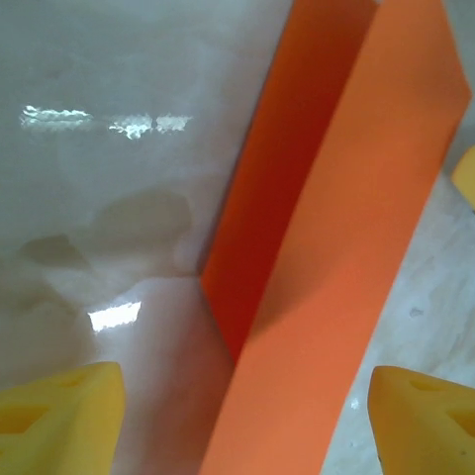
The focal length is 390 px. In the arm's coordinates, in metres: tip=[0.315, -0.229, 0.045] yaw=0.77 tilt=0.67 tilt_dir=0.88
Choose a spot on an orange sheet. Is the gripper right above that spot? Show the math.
Orange sheet: pixel (324, 34)
Going straight down, the gripper lands at: (184, 326)
Offset right in the image ≈ 0.033 m
Offset up in the image ≈ 0.078 m
Image right, in the arm's axes = (cos(yaw), sin(yaw)) = (cos(0.77), sin(0.77)) = (0.718, 0.696)
Image up, in the arm's axes = (-sin(yaw), cos(yaw)) = (-0.696, 0.718)
Move = offset right × image right + offset up × image up = 0.033 × (0.718, 0.696) + 0.078 × (-0.696, 0.718) = (-0.031, 0.079) m
New position = tip + move = (0.315, -0.229) + (-0.031, 0.079) = (0.284, -0.150) m
Distance to move = √((-0.031)² + 0.079²) = 0.085 m
Lined up (within 0.02 m)? 0.085 ≥ 0.02, so no
